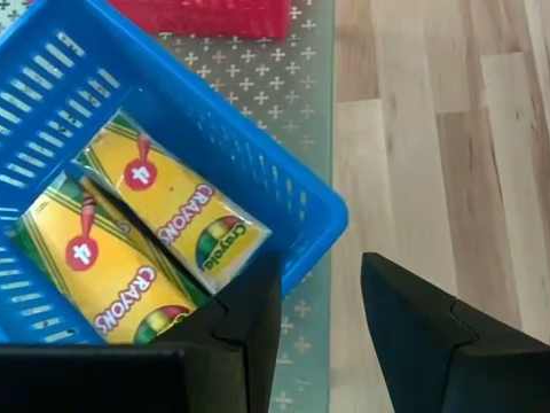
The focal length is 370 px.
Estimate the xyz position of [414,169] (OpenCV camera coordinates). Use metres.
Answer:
(0.117, -0.031, 0.306)

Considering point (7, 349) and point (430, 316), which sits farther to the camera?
point (430, 316)

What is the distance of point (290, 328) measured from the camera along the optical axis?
0.980ft

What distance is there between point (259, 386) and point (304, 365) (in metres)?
0.24

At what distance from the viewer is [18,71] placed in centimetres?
25.0

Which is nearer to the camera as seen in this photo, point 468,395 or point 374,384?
point 468,395

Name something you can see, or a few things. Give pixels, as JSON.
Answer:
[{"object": "blue basket", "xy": [308, 212]}]

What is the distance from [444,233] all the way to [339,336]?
11.7 cm

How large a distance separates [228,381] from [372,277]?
5.6cm

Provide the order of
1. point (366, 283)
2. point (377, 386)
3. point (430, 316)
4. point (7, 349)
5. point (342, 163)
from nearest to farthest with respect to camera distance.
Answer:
point (7, 349)
point (430, 316)
point (366, 283)
point (377, 386)
point (342, 163)

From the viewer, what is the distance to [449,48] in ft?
1.05

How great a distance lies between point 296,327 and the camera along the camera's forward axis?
298mm

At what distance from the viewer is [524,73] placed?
12.05 inches

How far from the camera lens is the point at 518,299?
0.904 feet

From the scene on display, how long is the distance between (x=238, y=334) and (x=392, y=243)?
0.847ft

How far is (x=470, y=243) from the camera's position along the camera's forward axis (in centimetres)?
28.8

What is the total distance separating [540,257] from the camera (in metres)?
0.28

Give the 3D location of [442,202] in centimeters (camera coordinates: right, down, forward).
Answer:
(13.7, -0.3, 29.8)
